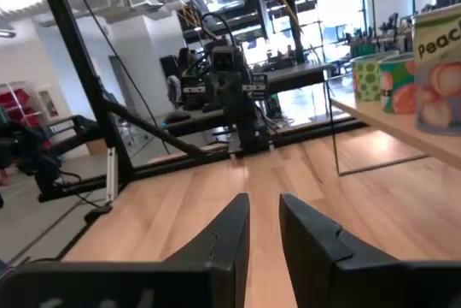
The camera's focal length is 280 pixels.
Along the gripper's pointing direction, the green-dotted can @ (365, 68) lies ahead of the fingertips by 0.309 m.
Compared with the fingertips, the green-dotted can @ (365, 68) sits off to the side by 0.161 m to the right.
